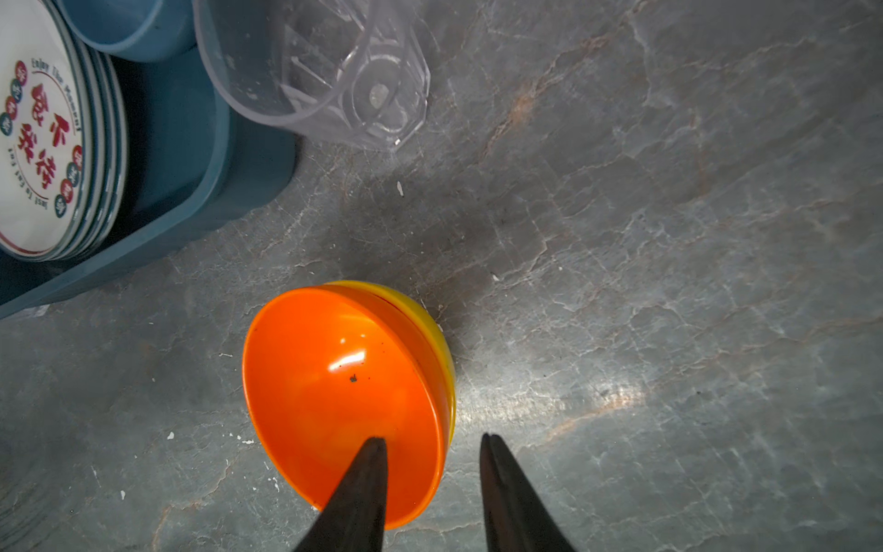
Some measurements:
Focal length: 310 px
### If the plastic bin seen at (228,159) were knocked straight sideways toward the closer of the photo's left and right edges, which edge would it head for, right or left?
left

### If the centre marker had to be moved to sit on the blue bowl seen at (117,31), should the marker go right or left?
left

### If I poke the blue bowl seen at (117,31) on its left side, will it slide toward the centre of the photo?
yes

